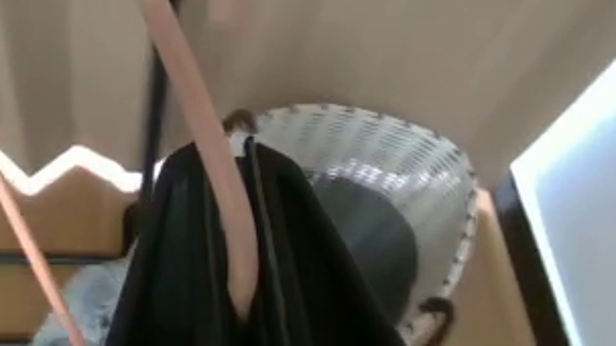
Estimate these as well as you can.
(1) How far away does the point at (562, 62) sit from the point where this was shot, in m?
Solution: 1.175 metres.
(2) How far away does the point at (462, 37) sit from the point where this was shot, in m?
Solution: 1.130 metres.
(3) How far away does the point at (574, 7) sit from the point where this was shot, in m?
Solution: 1.090 metres.
